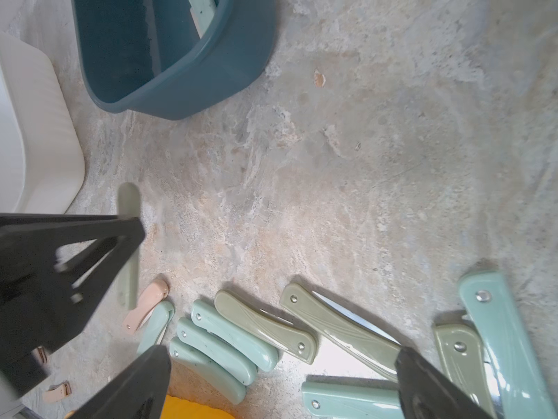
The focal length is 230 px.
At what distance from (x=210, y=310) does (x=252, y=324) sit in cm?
5.0

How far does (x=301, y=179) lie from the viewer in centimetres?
18.3

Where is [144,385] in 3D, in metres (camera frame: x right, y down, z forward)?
(-0.044, 0.054, 0.075)

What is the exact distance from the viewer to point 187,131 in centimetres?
24.0

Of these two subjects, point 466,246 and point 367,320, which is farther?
point 367,320

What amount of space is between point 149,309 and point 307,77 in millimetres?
277

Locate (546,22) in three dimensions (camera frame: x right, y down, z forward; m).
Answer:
(0.131, -0.085, 0.119)

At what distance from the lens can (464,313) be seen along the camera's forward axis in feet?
0.443

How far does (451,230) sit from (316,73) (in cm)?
13.3

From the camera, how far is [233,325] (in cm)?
20.8

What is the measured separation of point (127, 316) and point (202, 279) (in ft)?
0.460

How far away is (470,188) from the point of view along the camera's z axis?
13.3cm

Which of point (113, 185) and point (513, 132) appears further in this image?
point (113, 185)

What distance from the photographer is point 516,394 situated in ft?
0.386

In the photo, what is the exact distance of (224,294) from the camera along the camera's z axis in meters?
0.210

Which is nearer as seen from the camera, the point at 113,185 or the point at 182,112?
the point at 182,112

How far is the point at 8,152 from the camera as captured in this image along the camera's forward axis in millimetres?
359

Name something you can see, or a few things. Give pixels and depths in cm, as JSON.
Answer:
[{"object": "table", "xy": [353, 182], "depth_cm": 16.5}]
